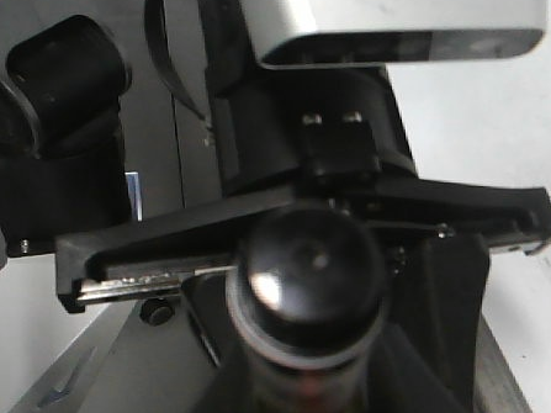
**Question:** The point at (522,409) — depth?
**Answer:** 26.6 centimetres or so.

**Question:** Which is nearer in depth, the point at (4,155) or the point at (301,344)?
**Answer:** Should be the point at (301,344).

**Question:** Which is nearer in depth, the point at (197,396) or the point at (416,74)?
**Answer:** the point at (197,396)

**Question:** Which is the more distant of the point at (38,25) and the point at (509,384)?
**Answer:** The point at (38,25), it's more distant.

